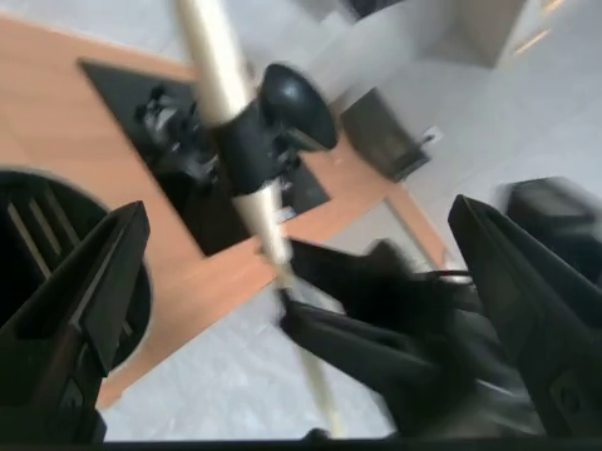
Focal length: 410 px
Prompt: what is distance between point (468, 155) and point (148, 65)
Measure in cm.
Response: Approx. 141.4 centimetres.

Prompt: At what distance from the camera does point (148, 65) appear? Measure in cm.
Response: Approx. 75.1 centimetres.

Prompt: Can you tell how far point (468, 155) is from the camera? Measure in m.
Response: Approx. 1.767 metres.

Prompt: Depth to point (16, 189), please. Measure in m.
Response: Approx. 0.236 metres.

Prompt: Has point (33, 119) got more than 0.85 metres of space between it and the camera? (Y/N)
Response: N.

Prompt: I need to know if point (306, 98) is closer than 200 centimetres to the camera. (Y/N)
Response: Y.

